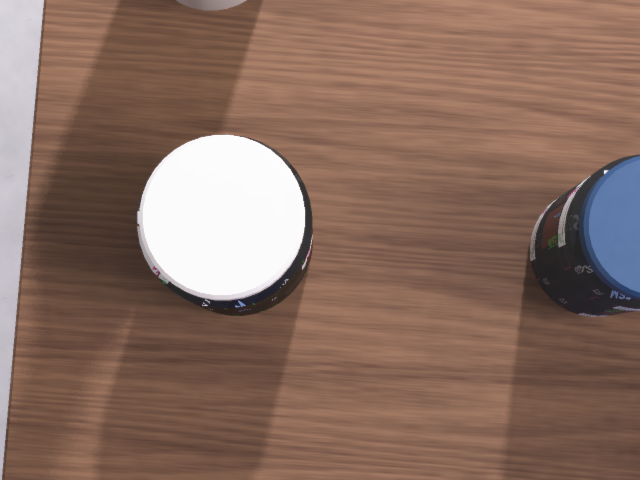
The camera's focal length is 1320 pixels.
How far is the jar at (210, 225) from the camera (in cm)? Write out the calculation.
True span ≈ 8.4 cm
Endpoints: (137, 225), (312, 225)
Span in the image = 312 − 137 = 175 px
Distance = focal length × true span ÷ span in the image = 1320 × 8.4 ÷ 175 = 63.4 cm
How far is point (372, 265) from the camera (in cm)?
75.0
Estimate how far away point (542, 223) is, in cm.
71.7
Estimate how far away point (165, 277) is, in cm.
62.2
